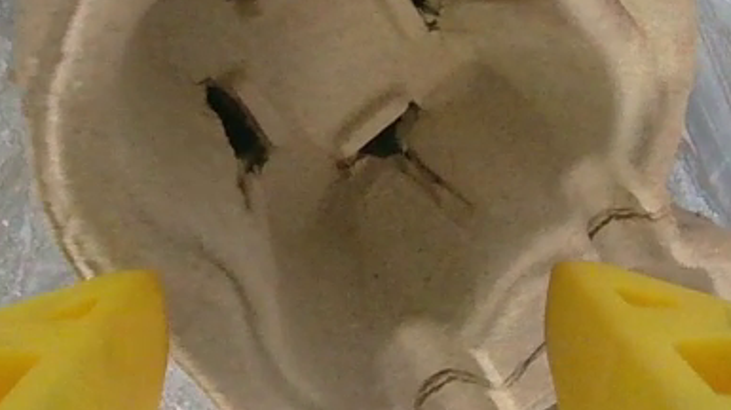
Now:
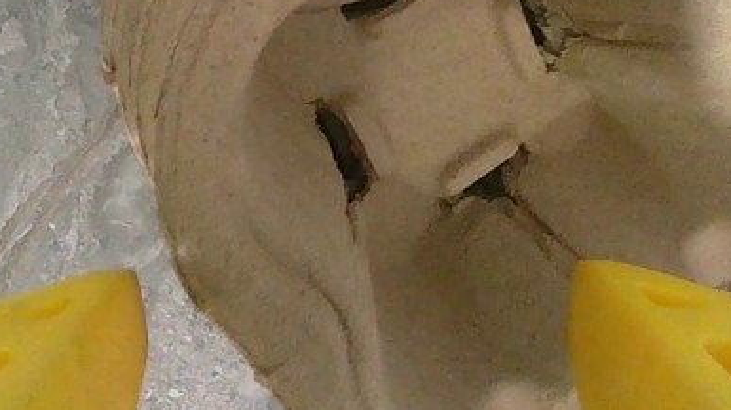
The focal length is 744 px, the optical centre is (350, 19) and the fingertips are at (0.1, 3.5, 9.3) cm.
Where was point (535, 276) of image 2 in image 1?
[428, 223]
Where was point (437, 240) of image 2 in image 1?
[337, 200]
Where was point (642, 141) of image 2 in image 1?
[521, 88]
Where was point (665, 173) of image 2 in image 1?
[543, 116]
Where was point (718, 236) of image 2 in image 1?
[593, 169]
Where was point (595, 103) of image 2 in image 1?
[476, 56]
